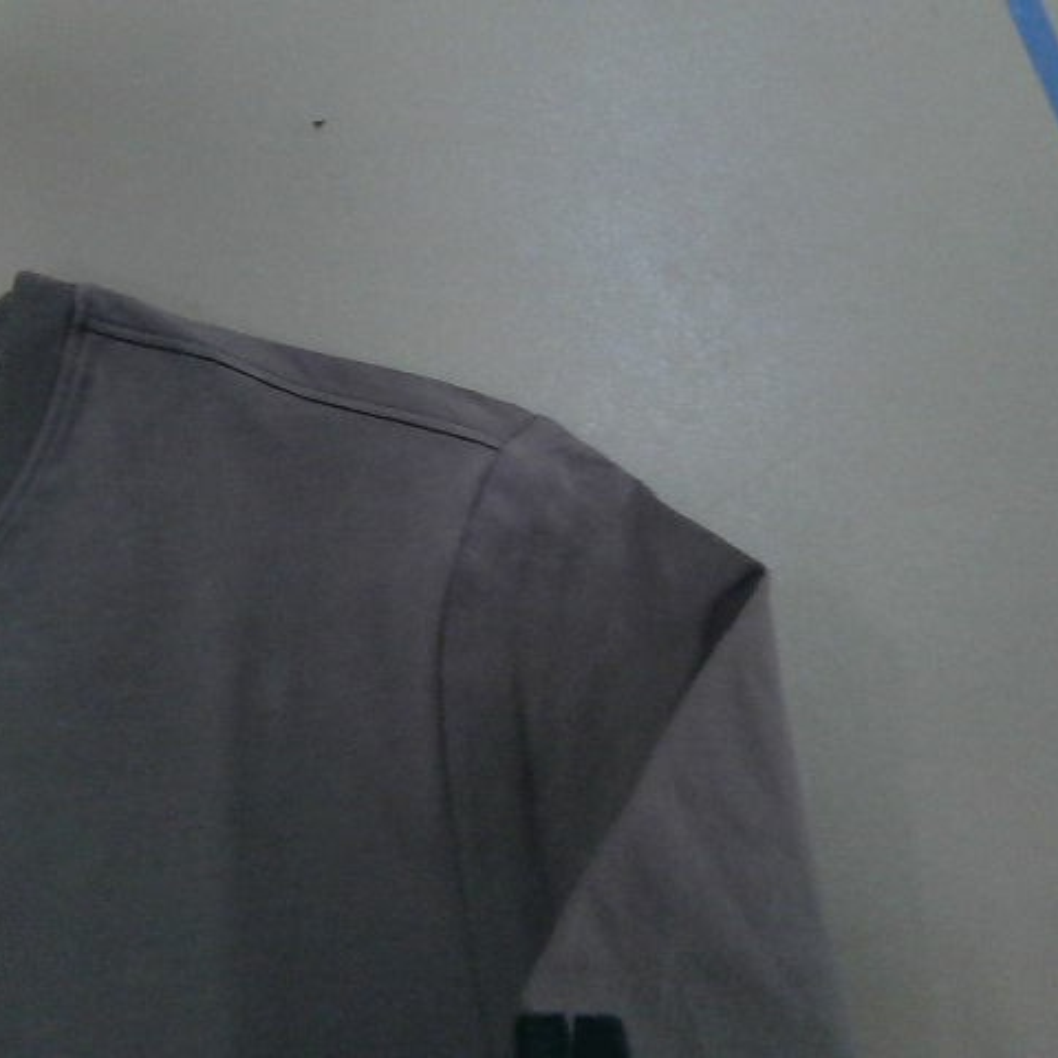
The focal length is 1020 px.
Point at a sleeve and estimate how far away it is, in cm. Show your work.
Pixel: (629, 662)
Edge pixels: (517, 754), (785, 727)
Apparent size = sqrt((785 - 517)**2 + (754 - 727)**2) = 269 px
Actual size ~ 6.2 cm
Depth = focal length * actual size / apparent size = 1020 * 6.2 / 269 = 23.5 cm
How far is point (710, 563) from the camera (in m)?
0.253
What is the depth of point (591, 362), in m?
0.276
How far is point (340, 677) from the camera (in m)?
0.251
